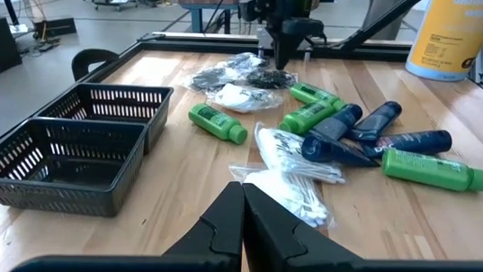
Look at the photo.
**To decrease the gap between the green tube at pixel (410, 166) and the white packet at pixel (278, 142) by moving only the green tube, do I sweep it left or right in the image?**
left

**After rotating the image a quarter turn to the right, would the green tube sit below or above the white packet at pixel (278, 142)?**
below

